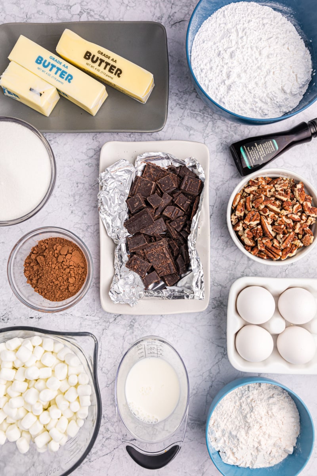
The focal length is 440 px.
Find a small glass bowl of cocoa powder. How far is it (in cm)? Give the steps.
Pixel: (50, 269)
Opposite edges: (21, 301), (79, 238)
Span in the image = sqrt((79 - 21)^2 + (301 - 238)^2) = 86 px
Real span ≈ 9.8 cm
Distance from the camera = focal length * real span / span in the image = 440 * 9.8 / 86 = 50.1 cm
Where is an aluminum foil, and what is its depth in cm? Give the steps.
Pixel: (119, 233)
Opposite edges: (128, 161), (160, 298)
Span in the image = sqrt((160 - 128)^2 + (298 - 161)^2) = 141 px
Real span ≈ 16.2 cm
Distance from the camera = focal length * real span / span in the image = 440 * 16.2 / 141 = 50.6 cm
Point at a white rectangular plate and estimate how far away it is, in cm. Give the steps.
Pixel: (202, 236)
Opposite edges: (152, 313), (160, 140)
Span in the image = sqrt((160 - 152)^2 + (313 - 140)^2) = 173 px
Real span ≈ 20.2 cm
Distance from the camera = focal length * real span / span in the image = 440 * 20.2 / 173 = 51.4 cm
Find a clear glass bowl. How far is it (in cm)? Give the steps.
Pixel: (21, 279)
Opposite edges: (41, 228), (44, 311)
Span in the image = sqrt((44 - 41)^2 + (311 - 228)^2) = 83 px
Real span ≈ 9.7 cm
Distance from the camera = focal length * real span / span in the image = 440 * 9.7 / 83 = 51.4 cm
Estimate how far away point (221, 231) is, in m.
0.530
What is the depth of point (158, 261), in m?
0.495
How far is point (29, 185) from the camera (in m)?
0.487
